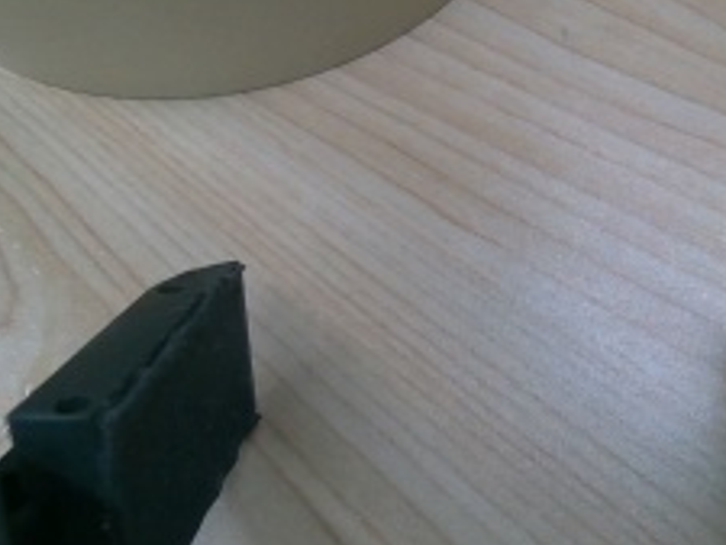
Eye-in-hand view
range to the surface at (x=275, y=482):
0.10m
range to the surface at (x=511, y=533):
0.09m
range to the surface at (x=701, y=472):
0.09m
range to the surface at (x=298, y=469):
0.10m
range to the surface at (x=153, y=20):
0.12m
range to the surface at (x=450, y=436):
0.10m
sensor-to-surface at (x=469, y=217) distance:
0.12m
